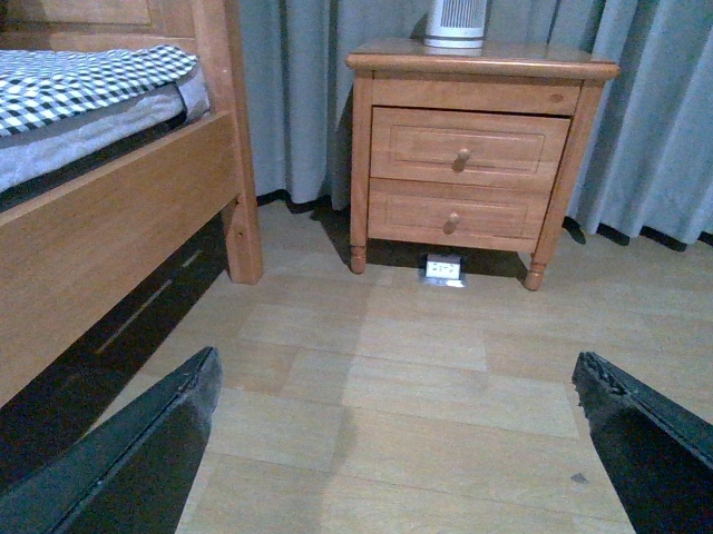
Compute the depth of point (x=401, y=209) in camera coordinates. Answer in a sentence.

The distance between the lens and point (x=401, y=209) is 38.6 inches.

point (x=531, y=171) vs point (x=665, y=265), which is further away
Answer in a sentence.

Looking at point (x=531, y=171) and point (x=665, y=265), the one further back is point (x=665, y=265).

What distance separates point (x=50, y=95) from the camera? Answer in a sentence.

Along the camera's viewing axis, point (x=50, y=95) is 18.5 inches out.

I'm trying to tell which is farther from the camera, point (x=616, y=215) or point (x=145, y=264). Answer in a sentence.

From the camera's viewpoint, the farther of point (x=616, y=215) and point (x=145, y=264) is point (x=616, y=215).

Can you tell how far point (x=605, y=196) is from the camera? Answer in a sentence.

The distance between the lens and point (x=605, y=196) is 44.9 inches.

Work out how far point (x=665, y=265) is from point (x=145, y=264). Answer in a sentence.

The estimated distance from point (x=145, y=264) to point (x=665, y=265) is 48.1 inches.

